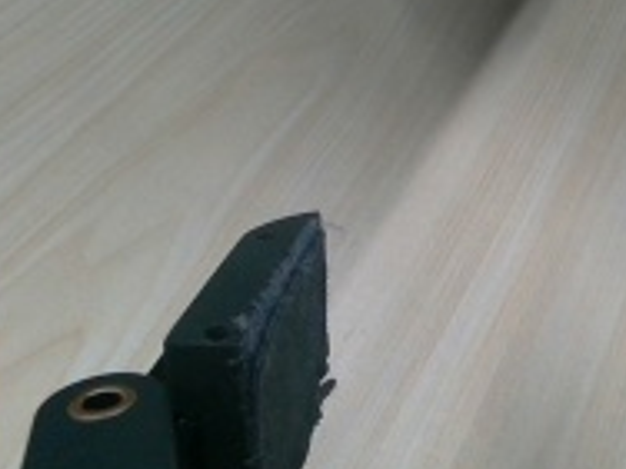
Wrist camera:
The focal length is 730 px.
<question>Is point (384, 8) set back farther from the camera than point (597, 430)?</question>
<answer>yes</answer>
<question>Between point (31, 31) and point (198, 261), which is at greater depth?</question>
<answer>point (31, 31)</answer>
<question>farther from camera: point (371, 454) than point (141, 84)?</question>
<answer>no</answer>
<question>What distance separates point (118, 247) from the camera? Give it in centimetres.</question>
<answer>~22.4 centimeters</answer>
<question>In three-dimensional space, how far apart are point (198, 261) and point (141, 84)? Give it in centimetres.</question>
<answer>~8.4 centimeters</answer>
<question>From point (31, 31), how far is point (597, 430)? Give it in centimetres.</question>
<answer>~24.9 centimeters</answer>
